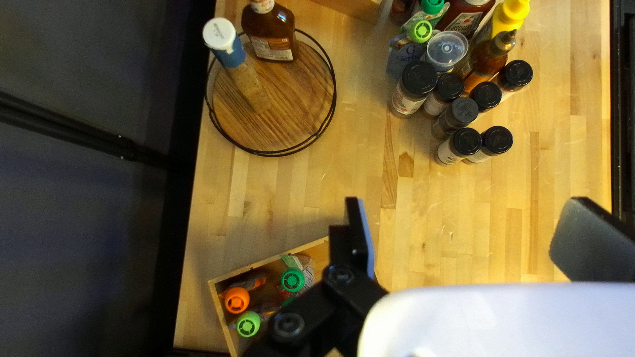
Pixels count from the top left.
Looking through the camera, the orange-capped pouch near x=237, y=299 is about 0.47 meters away.
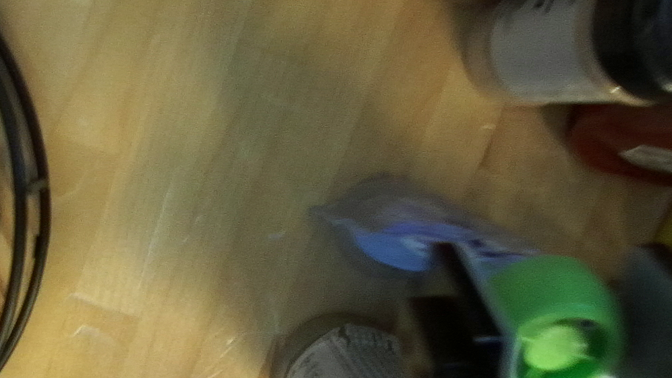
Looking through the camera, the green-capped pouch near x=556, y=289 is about 0.16 meters away.
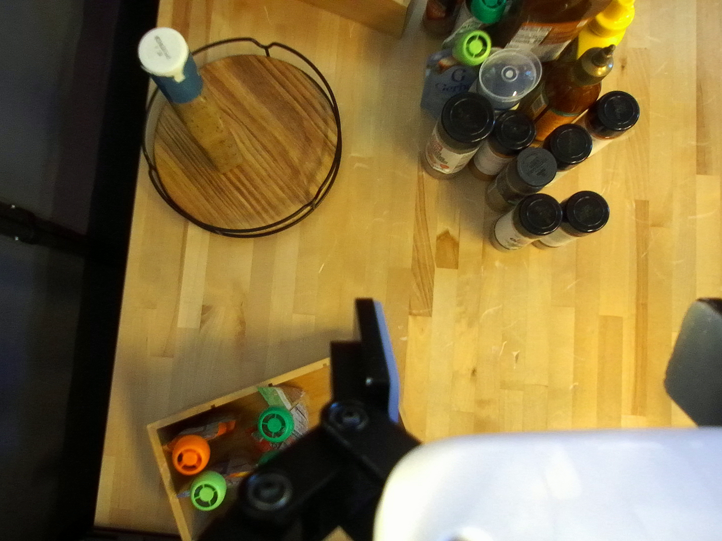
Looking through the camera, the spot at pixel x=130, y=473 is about 0.60 meters away.
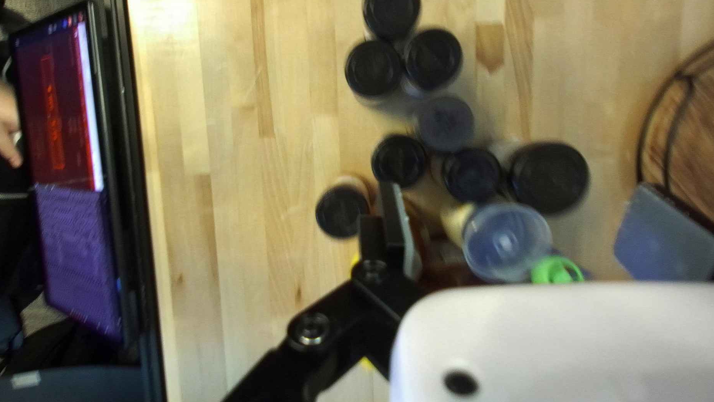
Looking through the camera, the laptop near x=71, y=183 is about 0.46 meters away.
